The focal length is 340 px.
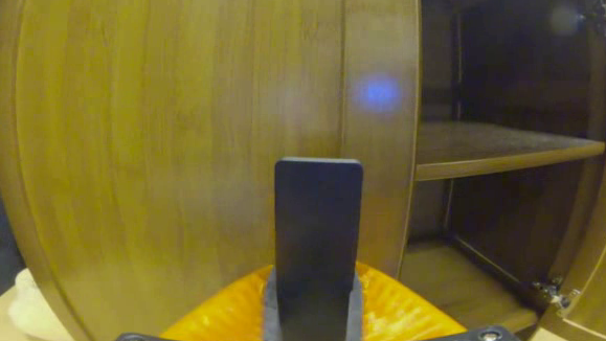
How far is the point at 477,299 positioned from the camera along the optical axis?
475 mm

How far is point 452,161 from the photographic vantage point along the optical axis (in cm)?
26.7

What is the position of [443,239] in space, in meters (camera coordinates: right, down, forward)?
(0.314, 0.193, 0.713)

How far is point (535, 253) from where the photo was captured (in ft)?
1.433

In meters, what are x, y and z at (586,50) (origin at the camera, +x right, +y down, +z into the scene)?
(0.367, -0.142, 0.289)

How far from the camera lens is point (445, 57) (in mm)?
612

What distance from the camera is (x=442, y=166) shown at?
0.866ft

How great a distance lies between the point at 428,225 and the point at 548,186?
35.8cm

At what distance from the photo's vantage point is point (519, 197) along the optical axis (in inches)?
19.16

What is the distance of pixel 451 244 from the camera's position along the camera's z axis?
682mm

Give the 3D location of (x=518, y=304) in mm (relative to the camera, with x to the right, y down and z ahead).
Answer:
(342, 277, 429)

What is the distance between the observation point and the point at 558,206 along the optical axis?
39.1 cm

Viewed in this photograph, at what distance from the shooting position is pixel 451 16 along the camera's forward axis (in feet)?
1.904

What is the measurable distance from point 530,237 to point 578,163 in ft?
0.555
